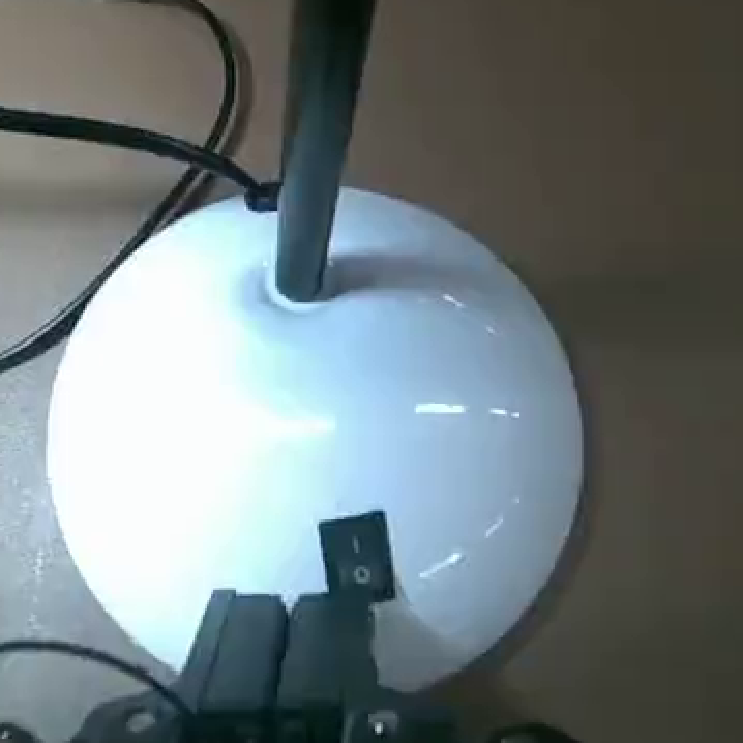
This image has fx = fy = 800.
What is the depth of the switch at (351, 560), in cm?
17.9
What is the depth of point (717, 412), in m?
0.229
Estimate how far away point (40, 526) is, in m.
0.205
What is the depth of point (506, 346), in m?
0.215
